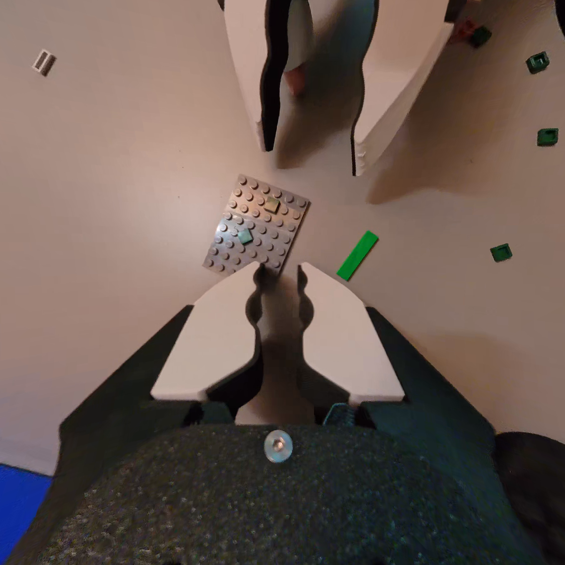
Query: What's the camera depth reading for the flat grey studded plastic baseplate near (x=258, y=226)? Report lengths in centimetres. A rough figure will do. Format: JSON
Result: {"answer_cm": 15}
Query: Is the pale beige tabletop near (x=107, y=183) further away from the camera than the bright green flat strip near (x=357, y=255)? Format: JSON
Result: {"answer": true}
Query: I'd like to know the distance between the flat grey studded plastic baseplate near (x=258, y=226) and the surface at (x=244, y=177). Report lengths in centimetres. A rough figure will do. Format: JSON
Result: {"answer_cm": 3}
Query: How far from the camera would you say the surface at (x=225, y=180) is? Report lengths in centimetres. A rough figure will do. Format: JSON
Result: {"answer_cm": 16}
